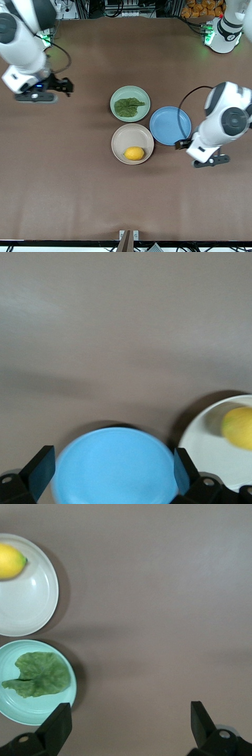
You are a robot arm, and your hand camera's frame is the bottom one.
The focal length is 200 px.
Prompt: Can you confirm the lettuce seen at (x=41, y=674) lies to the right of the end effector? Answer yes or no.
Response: No

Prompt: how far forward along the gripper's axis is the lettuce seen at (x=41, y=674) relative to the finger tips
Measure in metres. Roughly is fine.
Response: Roughly 0.28 m

